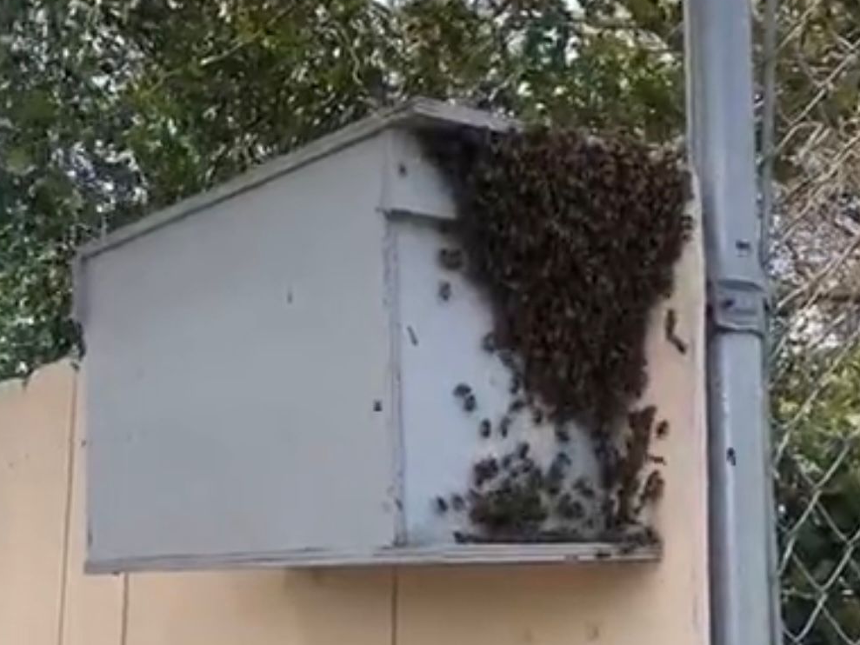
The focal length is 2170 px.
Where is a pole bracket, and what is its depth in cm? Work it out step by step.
Pixel: (739, 305)
Endpoints: (709, 289), (766, 322)
Size in pixels = sqrt((766 - 709)**2 + (322 - 289)**2) = 66 px
True size ~ 5.7 cm
Depth = focal length * true size / size in pixels = 2170 * 5.7 / 66 = 187.4 cm
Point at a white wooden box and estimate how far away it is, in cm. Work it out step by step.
Pixel: (300, 369)
Endpoints: (90, 487), (696, 291)
Size in pixels = sqrt((696 - 90)**2 + (487 - 291)**2) = 637 px
True size ~ 57.0 cm
Depth = focal length * true size / size in pixels = 2170 * 57.0 / 637 = 194.2 cm
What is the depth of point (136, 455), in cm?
219.6
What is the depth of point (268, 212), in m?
2.002
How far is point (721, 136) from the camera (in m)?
1.870
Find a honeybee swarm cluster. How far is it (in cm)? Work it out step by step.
Pixel: (569, 310)
Endpoints: (563, 131), (575, 536)
Size in pixels = sqrt((575 - 563)**2 + (536 - 131)**2) = 405 px
True size ~ 34.7 cm
Depth = focal length * true size / size in pixels = 2170 * 34.7 / 405 = 185.9 cm
